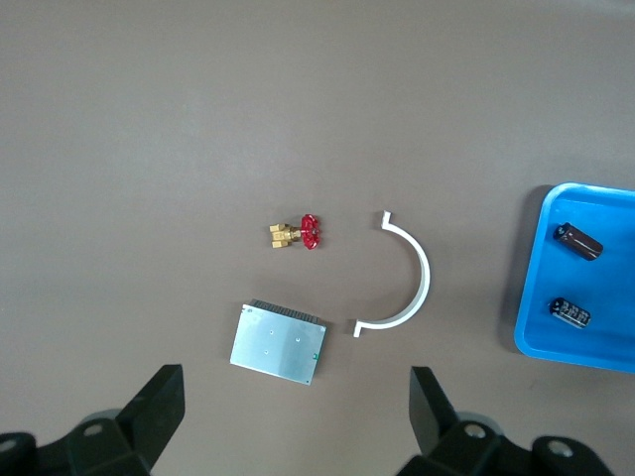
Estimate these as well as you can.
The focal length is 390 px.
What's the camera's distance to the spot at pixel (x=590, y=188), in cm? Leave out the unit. 53.8
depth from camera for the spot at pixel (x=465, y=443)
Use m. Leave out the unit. 0.099
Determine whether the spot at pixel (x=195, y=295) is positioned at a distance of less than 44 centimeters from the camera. Nope
